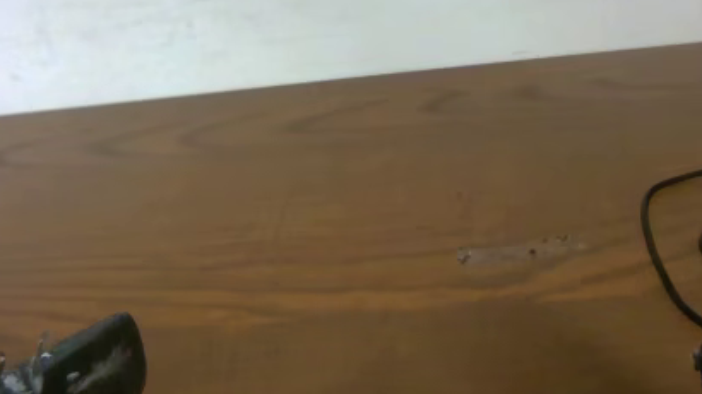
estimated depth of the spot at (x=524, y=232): 0.357 metres
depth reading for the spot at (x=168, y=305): 0.365 metres
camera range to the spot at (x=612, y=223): 0.347 metres
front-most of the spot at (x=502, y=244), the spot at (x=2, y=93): the spot at (x=502, y=244)
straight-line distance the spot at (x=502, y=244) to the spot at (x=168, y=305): 0.214 metres
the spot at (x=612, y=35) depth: 0.550 metres
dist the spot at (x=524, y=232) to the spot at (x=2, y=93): 0.618 metres
